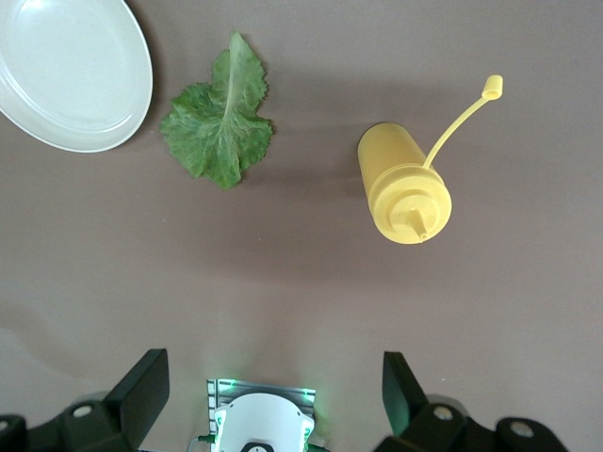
Q: Determine the lateral and vertical displacement of the end effector required to align it with the yellow bottle near (405, 193) in the tool frame.
A: right 9.0cm, up 7.2cm
Q: Still short of the yellow bottle near (405, 193) after the jaws advance 6cm straight ahead? (Y/N)
A: Y
